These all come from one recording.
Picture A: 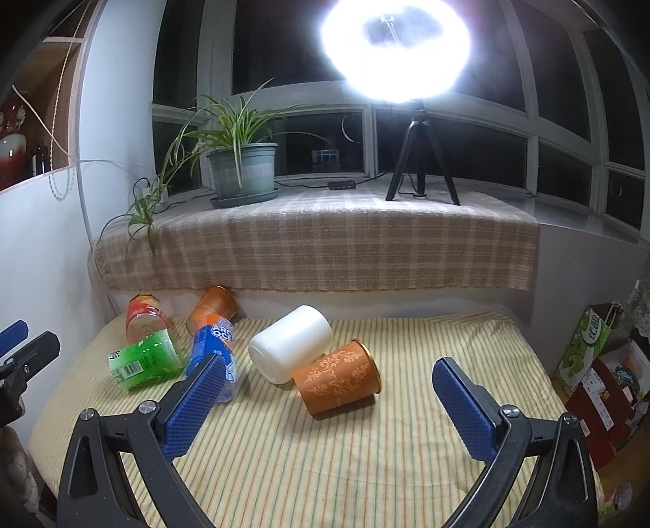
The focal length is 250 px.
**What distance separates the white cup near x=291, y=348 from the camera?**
288 millimetres

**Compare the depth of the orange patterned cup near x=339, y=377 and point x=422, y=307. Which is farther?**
point x=422, y=307

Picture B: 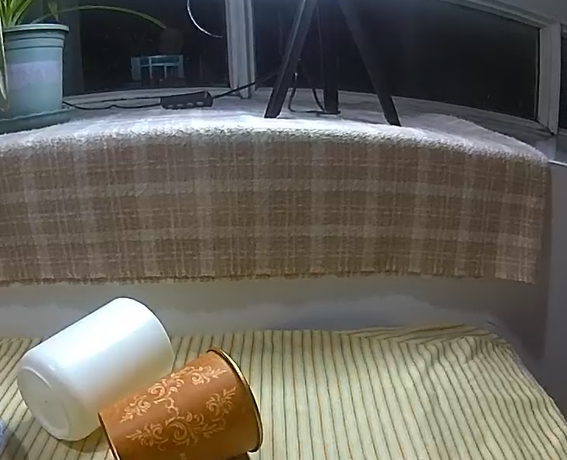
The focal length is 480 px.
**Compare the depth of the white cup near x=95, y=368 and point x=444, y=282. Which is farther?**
point x=444, y=282

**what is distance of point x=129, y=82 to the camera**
1145 millimetres

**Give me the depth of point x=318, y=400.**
365 millimetres

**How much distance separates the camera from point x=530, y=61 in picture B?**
1307 millimetres

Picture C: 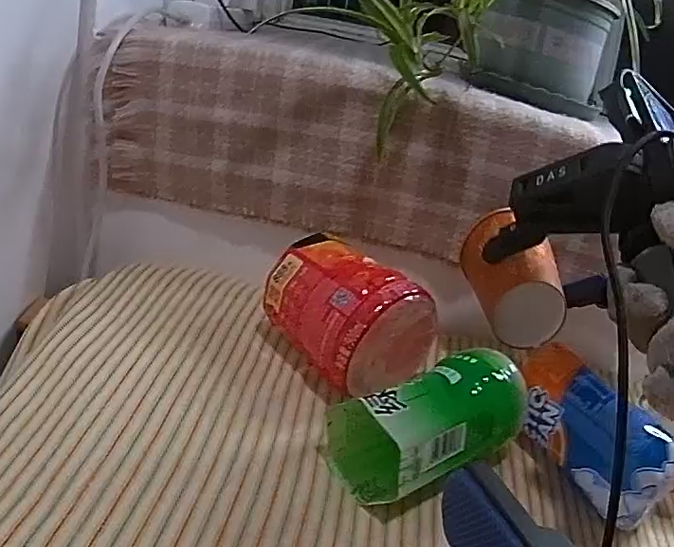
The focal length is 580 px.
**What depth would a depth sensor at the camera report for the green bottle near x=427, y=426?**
286 millimetres

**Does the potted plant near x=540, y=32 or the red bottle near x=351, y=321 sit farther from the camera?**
the potted plant

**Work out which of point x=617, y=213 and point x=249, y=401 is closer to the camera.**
point x=617, y=213

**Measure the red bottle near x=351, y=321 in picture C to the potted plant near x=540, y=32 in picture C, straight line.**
330 millimetres

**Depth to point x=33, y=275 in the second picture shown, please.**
390 millimetres

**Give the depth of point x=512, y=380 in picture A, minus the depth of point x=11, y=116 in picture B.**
-178 millimetres

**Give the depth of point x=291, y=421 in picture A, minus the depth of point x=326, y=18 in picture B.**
-206 millimetres

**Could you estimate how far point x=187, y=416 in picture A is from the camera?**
69 millimetres

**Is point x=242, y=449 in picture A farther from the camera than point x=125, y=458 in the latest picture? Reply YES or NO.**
NO

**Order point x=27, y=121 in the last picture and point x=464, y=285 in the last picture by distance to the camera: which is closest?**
point x=27, y=121 in the last picture

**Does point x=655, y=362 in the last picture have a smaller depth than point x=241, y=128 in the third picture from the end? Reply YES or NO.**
YES

